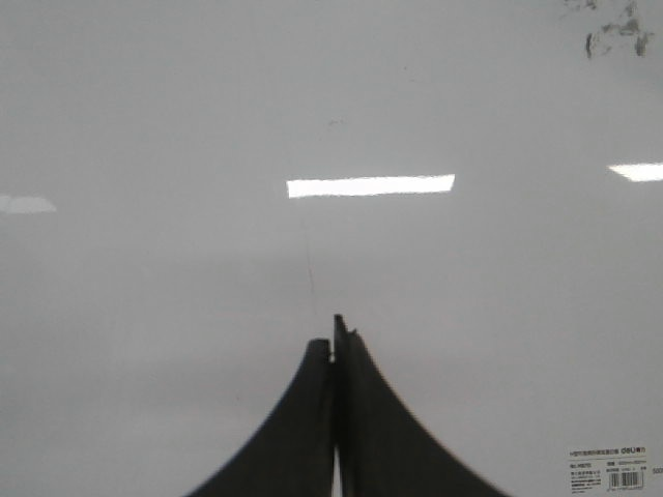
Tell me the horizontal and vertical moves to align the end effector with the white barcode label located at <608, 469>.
right: 15.7 centimetres and down: 15.8 centimetres
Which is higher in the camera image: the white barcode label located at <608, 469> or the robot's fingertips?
the robot's fingertips
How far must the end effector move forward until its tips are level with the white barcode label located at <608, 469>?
13.3 centimetres
